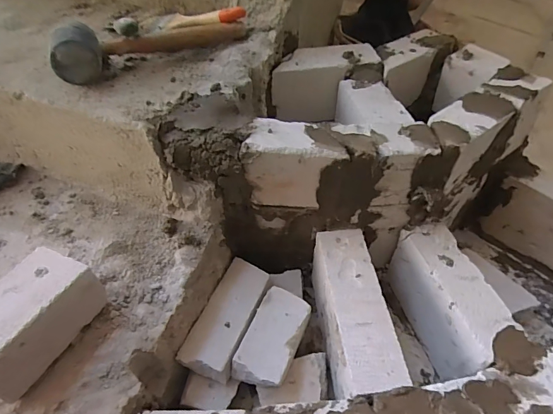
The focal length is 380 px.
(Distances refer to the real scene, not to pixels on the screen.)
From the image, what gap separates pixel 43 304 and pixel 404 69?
2.174ft

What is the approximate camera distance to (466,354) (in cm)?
54.2

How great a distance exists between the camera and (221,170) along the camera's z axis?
53.3cm

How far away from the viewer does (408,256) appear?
64.2 centimetres

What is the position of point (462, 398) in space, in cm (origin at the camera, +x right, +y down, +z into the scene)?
(22.5, 23.1, 46.2)

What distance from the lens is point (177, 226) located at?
592mm

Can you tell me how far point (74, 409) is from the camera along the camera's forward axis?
437 millimetres

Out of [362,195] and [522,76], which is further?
[522,76]

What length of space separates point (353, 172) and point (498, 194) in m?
0.389

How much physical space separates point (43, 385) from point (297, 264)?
0.424 metres

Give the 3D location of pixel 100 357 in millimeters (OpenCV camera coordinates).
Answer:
(-218, 186, 472)

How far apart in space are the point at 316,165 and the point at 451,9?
4.932 ft

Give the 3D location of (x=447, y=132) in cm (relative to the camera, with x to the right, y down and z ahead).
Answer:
(24.4, -10.7, 54.6)

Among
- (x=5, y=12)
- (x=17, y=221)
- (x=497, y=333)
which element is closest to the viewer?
(x=497, y=333)

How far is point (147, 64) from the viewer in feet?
2.023

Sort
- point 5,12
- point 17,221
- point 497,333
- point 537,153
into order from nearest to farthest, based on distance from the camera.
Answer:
point 497,333
point 17,221
point 5,12
point 537,153

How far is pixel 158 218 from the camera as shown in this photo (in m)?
0.619

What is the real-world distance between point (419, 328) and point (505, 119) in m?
0.363

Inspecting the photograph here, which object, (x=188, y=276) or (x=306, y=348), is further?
(x=306, y=348)

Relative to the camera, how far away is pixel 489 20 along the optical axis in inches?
61.83

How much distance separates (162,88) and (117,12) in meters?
0.303

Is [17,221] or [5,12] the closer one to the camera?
[17,221]

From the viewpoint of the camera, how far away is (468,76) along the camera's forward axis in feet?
2.195
